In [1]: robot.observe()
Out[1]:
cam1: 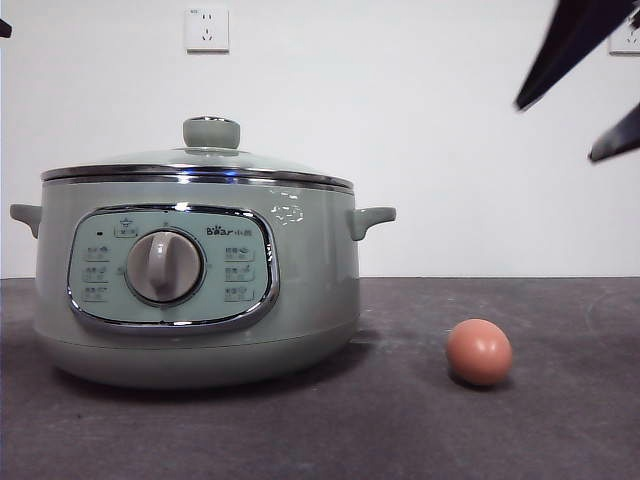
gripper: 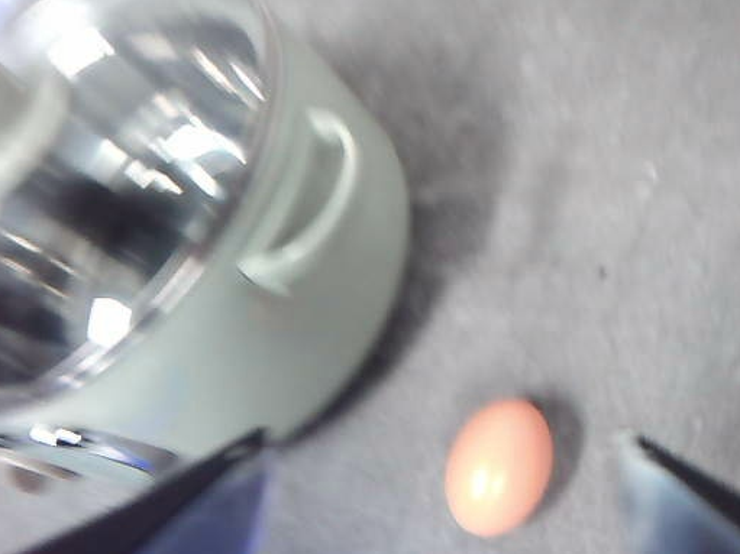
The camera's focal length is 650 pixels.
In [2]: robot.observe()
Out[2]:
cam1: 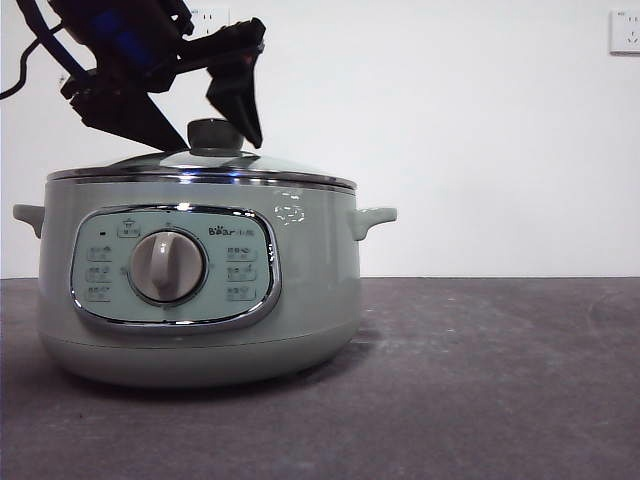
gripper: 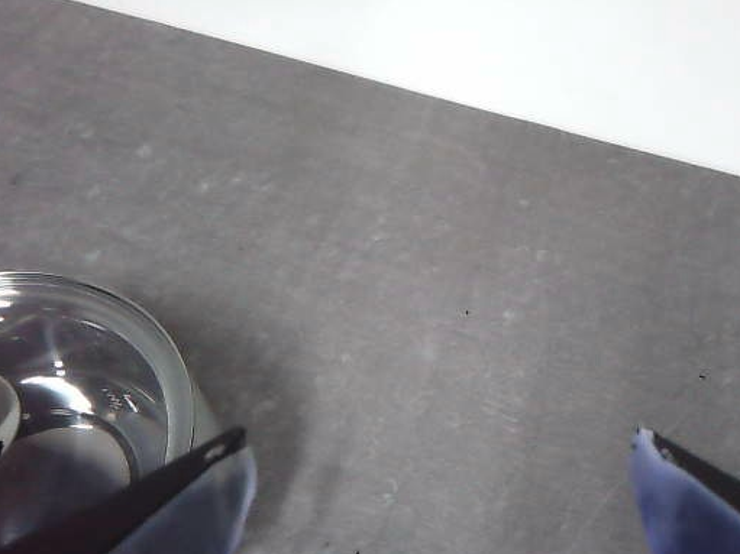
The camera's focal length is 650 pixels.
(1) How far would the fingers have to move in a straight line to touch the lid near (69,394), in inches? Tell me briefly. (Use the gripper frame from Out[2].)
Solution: Looks like 17.0 in.
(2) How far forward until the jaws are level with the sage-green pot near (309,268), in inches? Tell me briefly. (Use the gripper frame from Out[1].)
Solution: Something like 5.4 in.
